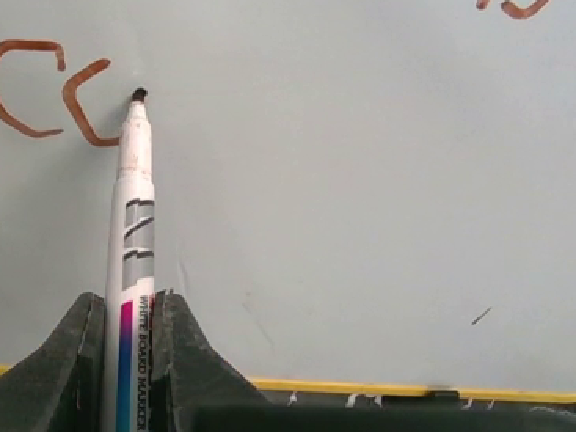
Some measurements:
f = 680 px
- Does the camera see the point at column 317, row 22 at a greater distance than the point at column 360, row 349?
- no
- depth check: the point at column 316, row 291 beyond the point at column 85, row 161?
- yes
- Tell me the distance from the viewpoint to the point at column 408, row 280. A rough figure will do. Say it as you would aloud.
- twenty-six centimetres
- Measure how far the point at column 396, row 424 and the point at column 316, row 291 are from each other. A rough figure will do. Say it as you would aloud.
- twenty-two centimetres
- Depth-wise, which is further back, the point at column 396, row 424 or the point at column 18, row 208?
- the point at column 18, row 208
- The point at column 317, row 22 from the point at column 85, row 161, distance? A rough figure will do. Say it as you would aloud.
- seven centimetres
